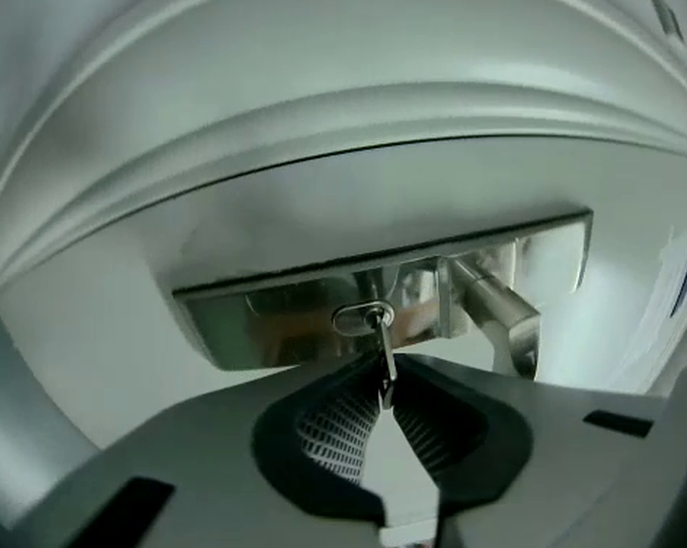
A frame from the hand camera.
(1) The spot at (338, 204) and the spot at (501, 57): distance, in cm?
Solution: 11.8 cm
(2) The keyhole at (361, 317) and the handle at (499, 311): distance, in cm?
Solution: 7.8 cm
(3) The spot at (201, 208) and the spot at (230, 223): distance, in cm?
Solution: 1.9 cm
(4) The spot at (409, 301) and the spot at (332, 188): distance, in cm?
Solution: 7.8 cm
